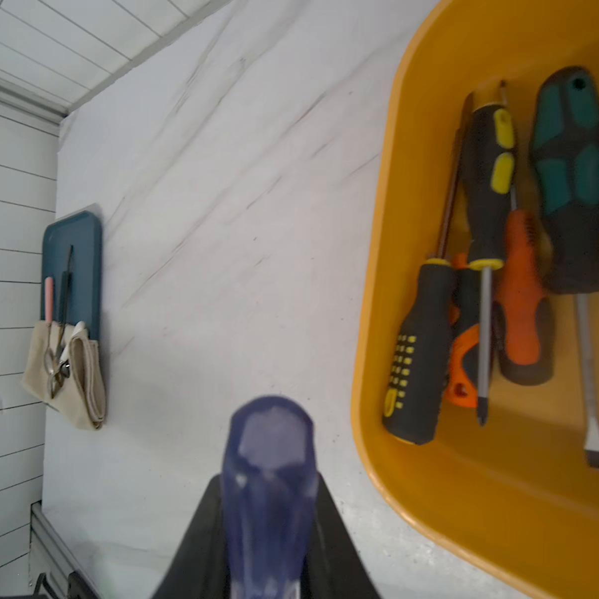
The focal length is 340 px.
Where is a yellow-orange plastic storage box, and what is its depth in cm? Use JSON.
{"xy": [499, 491], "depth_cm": 18.1}
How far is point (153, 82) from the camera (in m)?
0.435
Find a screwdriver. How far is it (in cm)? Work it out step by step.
Position in the image: (420, 360)
Endpoints: (405, 441), (472, 95)
Size in the image = √((472 − 405)² + (441 − 95)²) = 352 px
Real size ≈ 19.2 cm
Depth = focal length × real size / size in the image = 340 × 19.2 / 352 = 18.5 cm
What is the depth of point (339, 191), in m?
0.261
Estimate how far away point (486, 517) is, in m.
0.163
